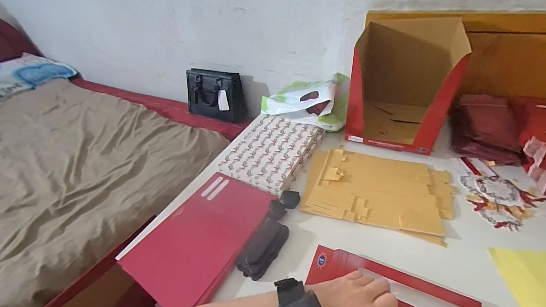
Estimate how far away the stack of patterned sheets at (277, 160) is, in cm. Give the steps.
Endpoints: (218, 170), (324, 131)
Physical size ~ 29.7 cm
Size in pixels = sqrt((324 - 218)**2 + (170 - 131)**2) = 113 px
Focal length ~ 240 px
Depth = focal length * physical size / size in pixels = 240 * 29.7 / 113 = 63.1 cm
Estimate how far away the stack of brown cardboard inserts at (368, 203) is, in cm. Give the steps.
Endpoints: (308, 174), (453, 210)
Physical size ~ 32.1 cm
Size in pixels = sqrt((453 - 308)**2 + (210 - 174)**2) = 149 px
Depth = focal length * physical size / size in pixels = 240 * 32.1 / 149 = 51.7 cm
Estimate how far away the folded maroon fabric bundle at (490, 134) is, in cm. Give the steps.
Endpoints: (451, 130), (518, 130)
Physical size ~ 16.4 cm
Size in pixels = 518 - 451 = 67 px
Depth = focal length * physical size / size in pixels = 240 * 16.4 / 67 = 58.7 cm
